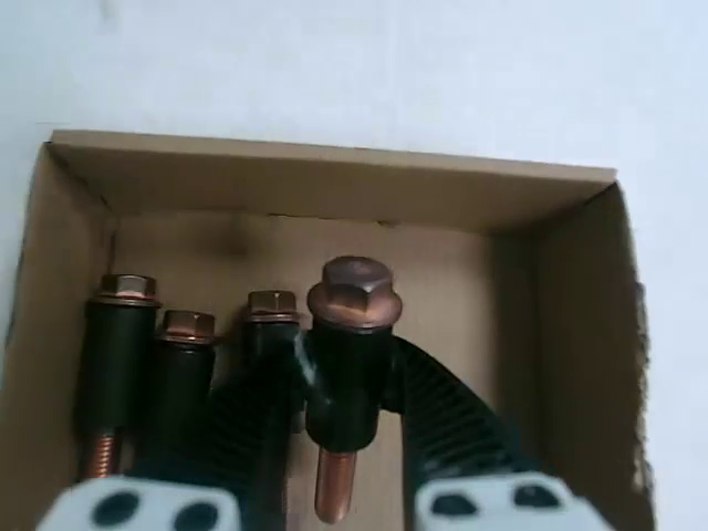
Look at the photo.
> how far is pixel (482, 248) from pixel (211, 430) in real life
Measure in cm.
11.7 cm
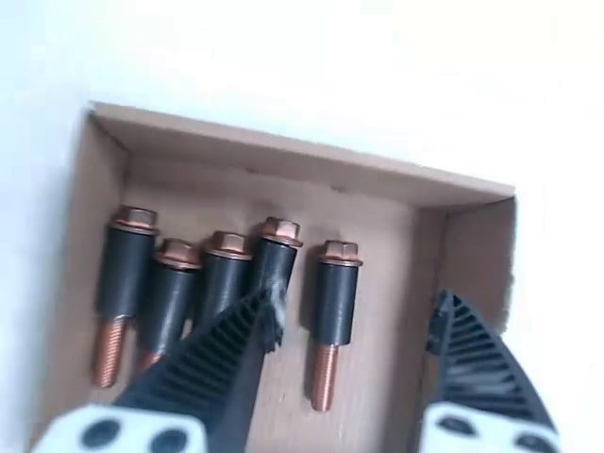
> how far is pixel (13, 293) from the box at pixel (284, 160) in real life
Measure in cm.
11.9 cm
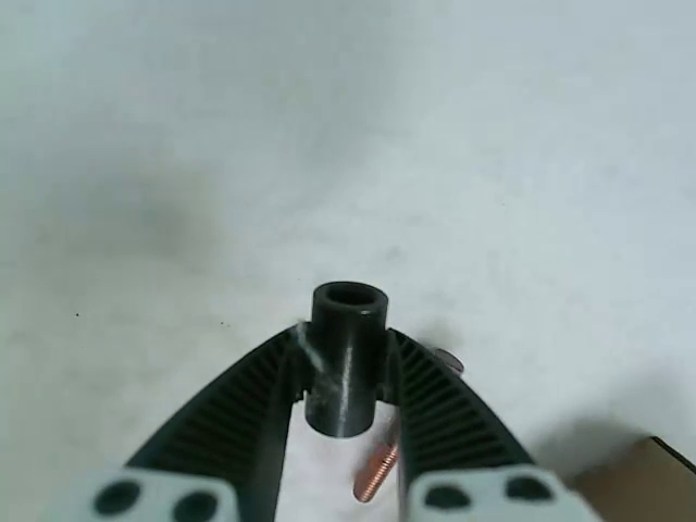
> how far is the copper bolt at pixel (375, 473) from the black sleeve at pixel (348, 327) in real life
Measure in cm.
10.4 cm
